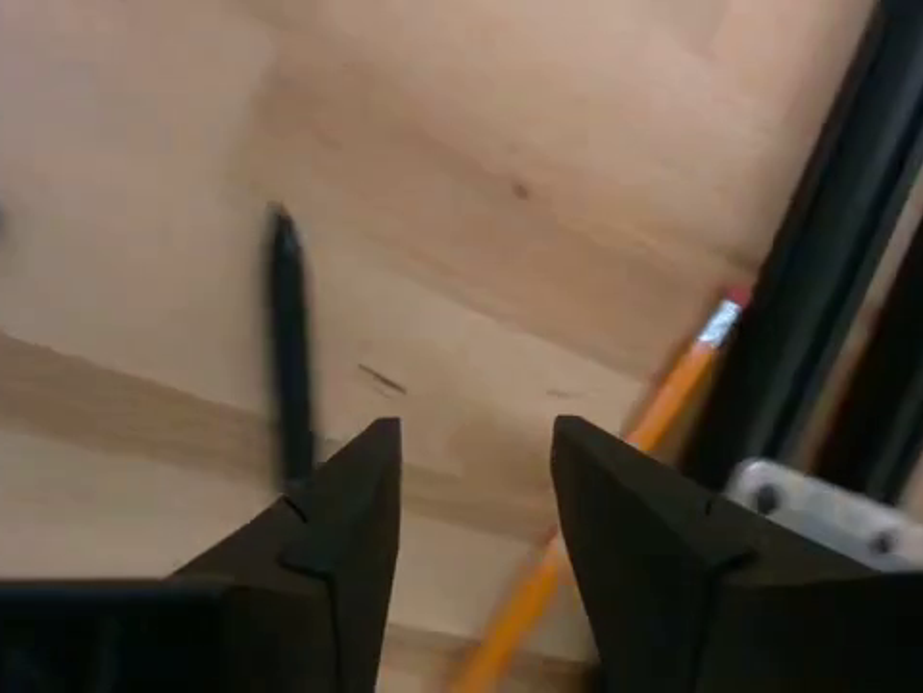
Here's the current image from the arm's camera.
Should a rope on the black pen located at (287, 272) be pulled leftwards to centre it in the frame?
no

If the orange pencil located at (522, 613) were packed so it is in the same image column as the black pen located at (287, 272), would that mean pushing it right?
no

